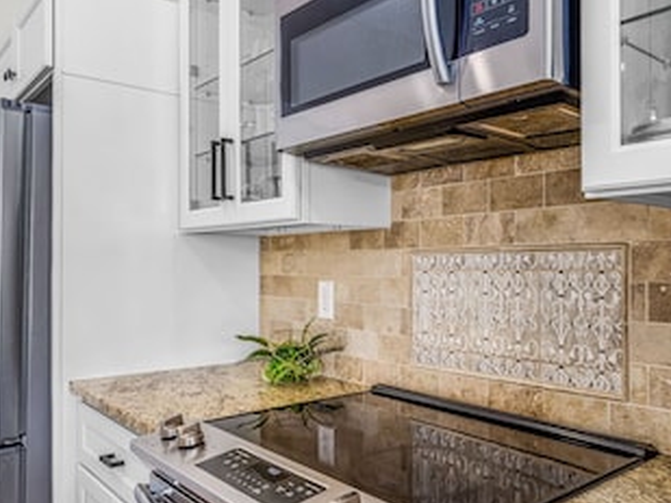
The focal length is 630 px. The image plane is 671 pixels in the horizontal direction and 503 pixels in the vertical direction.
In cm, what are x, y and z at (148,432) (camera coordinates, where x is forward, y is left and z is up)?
(149, 42, -42)

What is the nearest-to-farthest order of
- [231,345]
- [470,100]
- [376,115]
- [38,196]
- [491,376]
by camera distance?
[470,100] < [376,115] < [491,376] < [38,196] < [231,345]

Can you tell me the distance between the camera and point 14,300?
192 cm

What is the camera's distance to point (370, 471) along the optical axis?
114 centimetres

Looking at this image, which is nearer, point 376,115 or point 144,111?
point 376,115

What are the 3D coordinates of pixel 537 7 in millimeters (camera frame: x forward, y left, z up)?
(949, -317, 381)

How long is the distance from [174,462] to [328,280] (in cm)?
89

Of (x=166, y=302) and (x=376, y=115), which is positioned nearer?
(x=376, y=115)

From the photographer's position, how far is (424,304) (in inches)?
66.8

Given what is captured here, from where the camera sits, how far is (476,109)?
1.11 meters

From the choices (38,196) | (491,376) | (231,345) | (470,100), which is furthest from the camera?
(231,345)

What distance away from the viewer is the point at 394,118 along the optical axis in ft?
3.96

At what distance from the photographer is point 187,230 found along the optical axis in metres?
2.15

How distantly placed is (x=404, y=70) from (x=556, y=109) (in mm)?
299

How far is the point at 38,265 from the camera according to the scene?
1.94 m

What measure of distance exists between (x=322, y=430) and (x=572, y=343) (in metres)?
0.59

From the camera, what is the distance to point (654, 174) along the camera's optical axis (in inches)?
33.6

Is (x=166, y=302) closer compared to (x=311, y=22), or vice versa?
(x=311, y=22)

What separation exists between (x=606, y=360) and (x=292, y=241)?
1248 millimetres

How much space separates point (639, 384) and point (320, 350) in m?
1.07

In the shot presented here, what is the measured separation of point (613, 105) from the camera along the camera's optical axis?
905mm

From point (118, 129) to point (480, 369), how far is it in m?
1.36

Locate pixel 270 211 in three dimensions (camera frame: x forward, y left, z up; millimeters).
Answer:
(1720, 168, 109)
